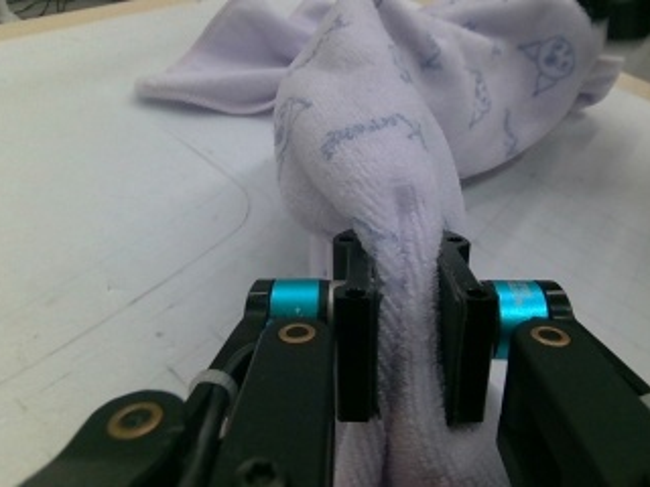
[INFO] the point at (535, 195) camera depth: 24.5 cm
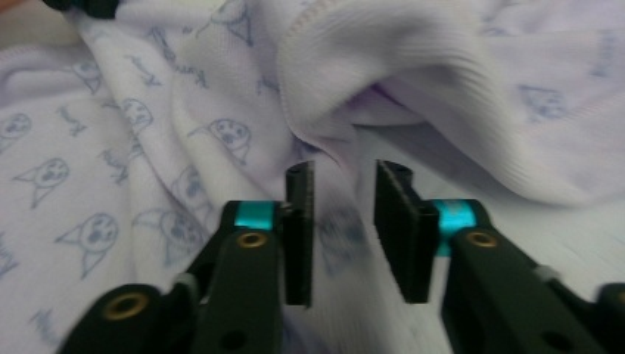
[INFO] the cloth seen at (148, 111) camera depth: 14.6 cm
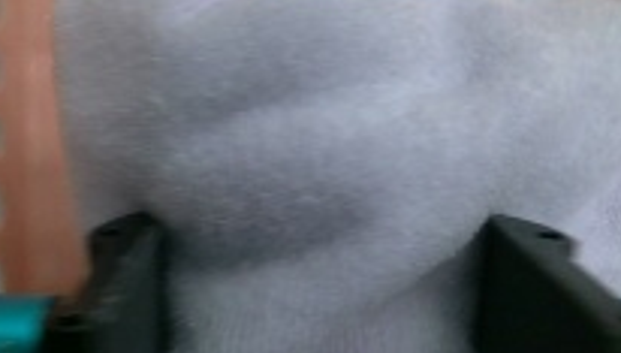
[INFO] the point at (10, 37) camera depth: 15.5 cm
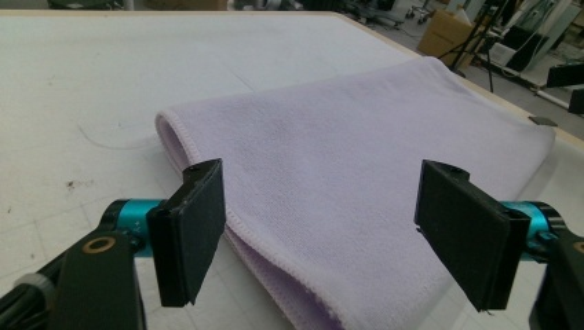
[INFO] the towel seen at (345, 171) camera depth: 21.4 cm
